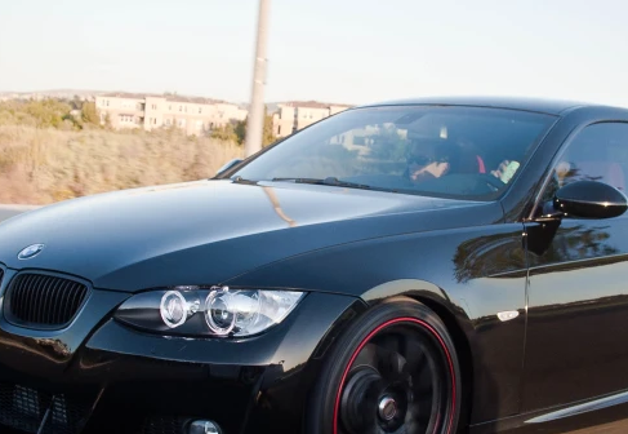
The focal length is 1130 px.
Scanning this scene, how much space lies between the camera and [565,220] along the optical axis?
462cm

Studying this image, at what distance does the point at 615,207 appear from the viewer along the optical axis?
4537 mm

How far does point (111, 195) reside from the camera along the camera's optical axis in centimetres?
483

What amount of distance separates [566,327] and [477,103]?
1.36m

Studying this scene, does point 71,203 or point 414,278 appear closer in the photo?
point 414,278

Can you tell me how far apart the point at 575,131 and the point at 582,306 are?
0.87m

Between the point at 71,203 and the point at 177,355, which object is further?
the point at 71,203

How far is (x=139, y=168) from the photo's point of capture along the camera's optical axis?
1907cm

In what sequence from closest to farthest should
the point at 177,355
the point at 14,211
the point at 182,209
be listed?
the point at 177,355
the point at 182,209
the point at 14,211

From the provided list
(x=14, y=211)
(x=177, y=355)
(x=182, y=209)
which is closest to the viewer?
(x=177, y=355)

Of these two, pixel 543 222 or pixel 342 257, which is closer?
pixel 342 257

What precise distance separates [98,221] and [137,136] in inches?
668

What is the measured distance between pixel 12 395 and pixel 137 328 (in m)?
0.54

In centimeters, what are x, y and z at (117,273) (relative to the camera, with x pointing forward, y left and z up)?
(361, 62, -18)

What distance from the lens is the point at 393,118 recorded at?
17.9ft

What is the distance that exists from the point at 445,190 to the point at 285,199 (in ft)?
2.23

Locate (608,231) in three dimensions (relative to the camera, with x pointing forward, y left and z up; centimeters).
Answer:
(480, -126, -6)

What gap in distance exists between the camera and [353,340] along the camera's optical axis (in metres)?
3.66

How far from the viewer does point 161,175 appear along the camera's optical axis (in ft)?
62.3

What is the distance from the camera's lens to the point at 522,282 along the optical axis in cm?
431

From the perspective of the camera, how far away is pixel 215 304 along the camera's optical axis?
11.5ft

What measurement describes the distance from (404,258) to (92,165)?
50.4 ft

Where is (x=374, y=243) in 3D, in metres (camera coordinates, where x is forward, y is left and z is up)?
(3.88, -0.21, -0.09)
